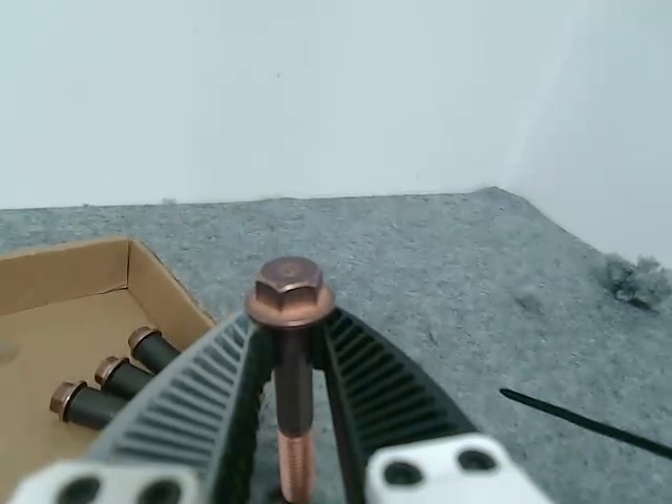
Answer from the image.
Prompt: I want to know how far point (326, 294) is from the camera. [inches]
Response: Roughly 4.6 inches.

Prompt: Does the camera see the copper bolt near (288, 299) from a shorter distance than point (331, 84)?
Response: Yes

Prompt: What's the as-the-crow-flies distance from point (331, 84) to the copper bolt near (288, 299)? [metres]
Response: Approximately 0.386 metres.

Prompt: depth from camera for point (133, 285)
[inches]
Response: It's about 12.5 inches away.

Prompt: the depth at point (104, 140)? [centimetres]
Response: It's about 38.5 centimetres away.

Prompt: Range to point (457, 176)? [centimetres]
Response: That's 62.7 centimetres.

